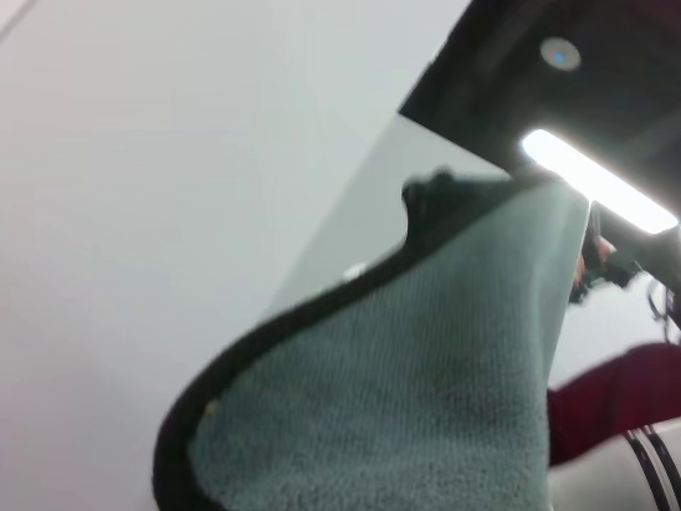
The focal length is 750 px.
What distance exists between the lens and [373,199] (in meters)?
1.480

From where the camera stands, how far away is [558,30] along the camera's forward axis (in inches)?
141.80

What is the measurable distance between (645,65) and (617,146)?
1.934 ft

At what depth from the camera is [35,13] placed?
78.2 centimetres

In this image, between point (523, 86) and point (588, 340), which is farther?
point (523, 86)

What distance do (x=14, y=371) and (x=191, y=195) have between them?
0.801ft

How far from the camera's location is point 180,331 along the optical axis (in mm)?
766

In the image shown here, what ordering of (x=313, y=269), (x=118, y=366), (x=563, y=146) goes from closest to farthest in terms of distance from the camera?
(x=118, y=366)
(x=313, y=269)
(x=563, y=146)

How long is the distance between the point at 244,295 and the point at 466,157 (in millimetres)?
870

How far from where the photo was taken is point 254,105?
84.1cm

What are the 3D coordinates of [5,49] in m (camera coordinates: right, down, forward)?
(-0.339, -0.209, 0.764)

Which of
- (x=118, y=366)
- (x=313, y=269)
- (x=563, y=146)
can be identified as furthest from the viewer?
(x=563, y=146)

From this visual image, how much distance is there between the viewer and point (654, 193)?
399.9cm

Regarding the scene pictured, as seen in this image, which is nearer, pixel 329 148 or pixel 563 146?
pixel 329 148

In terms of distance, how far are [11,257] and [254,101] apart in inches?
11.95

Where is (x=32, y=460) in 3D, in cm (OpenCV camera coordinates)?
(-28.5, 19.1, 70.3)

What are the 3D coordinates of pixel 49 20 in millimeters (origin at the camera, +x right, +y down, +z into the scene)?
(-303, -245, 786)

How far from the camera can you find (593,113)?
3886 millimetres

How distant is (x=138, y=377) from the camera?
2.444 ft

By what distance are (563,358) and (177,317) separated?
2.870ft

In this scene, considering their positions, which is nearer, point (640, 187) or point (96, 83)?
point (96, 83)

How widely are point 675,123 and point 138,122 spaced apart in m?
3.304

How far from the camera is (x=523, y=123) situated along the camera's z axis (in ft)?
14.010
